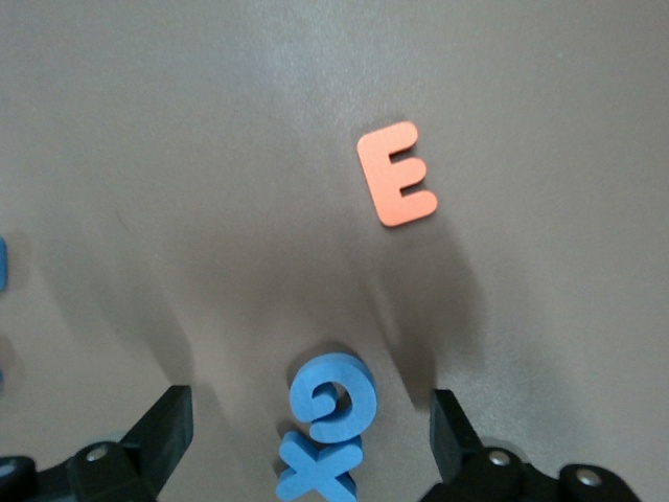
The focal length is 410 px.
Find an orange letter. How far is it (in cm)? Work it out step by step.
Pixel: (387, 177)
Edge pixels: (383, 129), (412, 220)
Span in pixels = √((412 - 383)² + (220 - 129)²) = 96 px
Real span ≈ 3.2 cm
Distance from the camera = focal length · real span / span in pixels = 410 · 3.2 / 96 = 13.7 cm
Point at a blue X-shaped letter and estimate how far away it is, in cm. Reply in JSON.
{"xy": [321, 471], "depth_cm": 15.4}
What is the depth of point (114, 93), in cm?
14.4
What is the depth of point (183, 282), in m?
0.153
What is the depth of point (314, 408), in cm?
15.1
